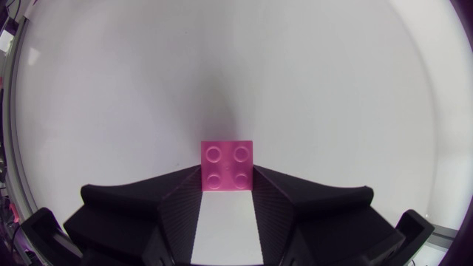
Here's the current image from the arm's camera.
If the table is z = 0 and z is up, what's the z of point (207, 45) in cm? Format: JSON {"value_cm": 0.0}
